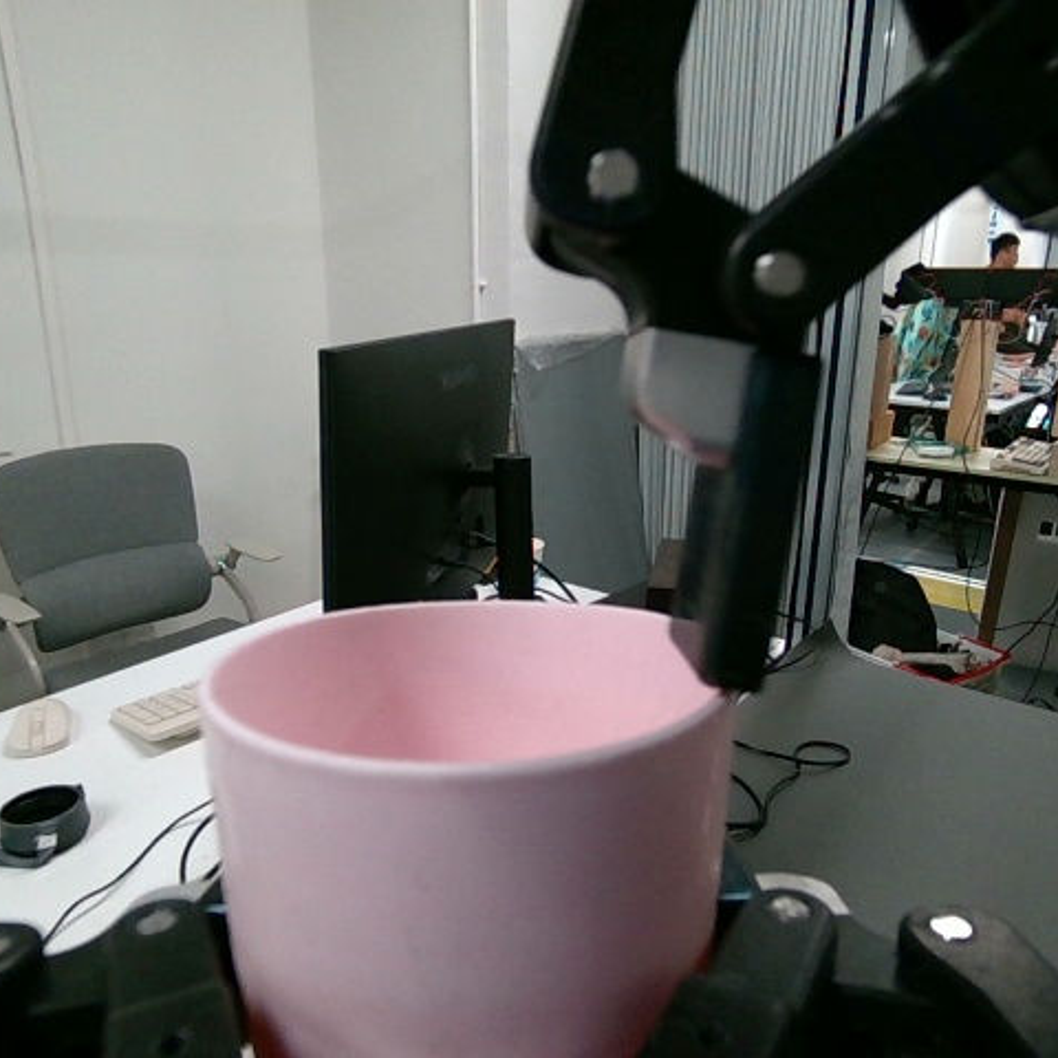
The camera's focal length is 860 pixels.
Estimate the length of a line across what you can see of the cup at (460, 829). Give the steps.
True span ≈ 6.0 cm
Edge pixels: (219, 829), (724, 829)
Apparent span = 724 - 219 = 505 px
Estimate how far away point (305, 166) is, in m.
2.460
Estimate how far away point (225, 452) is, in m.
2.417
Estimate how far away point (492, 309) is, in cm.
222.6
